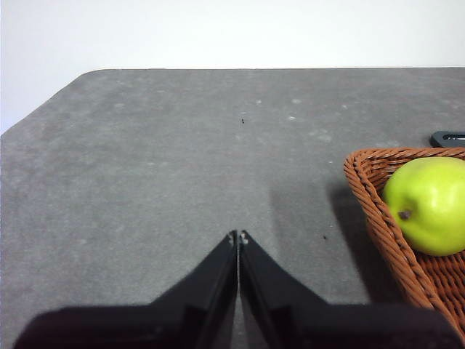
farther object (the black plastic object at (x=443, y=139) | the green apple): the black plastic object
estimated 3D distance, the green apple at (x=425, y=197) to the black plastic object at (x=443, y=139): 275 mm
